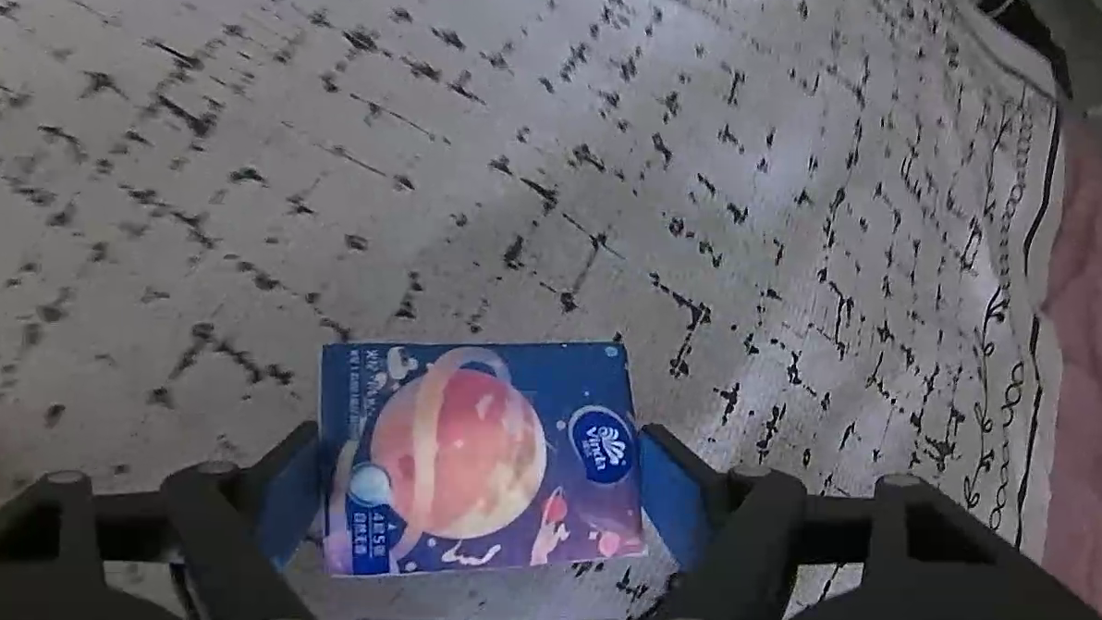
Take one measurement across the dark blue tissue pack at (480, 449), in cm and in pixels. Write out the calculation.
Actual size ≈ 4.8 cm
Edge pixels: (477, 345), (484, 565)
Size in pixels = √((484 − 477)² + (565 − 345)²) = 220 px
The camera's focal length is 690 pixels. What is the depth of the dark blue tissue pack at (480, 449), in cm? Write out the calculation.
Distance = focal length × actual size / size in pixels = 690 × 4.8 / 220 = 15.1 cm
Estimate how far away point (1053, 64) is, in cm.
70.6
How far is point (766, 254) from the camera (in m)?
0.230
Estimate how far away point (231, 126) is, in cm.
19.4
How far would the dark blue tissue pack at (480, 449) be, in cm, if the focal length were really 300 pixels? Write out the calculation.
Distance = focal length × actual size / size in pixels = 300 × 4.8 / 220 = 6.5 cm
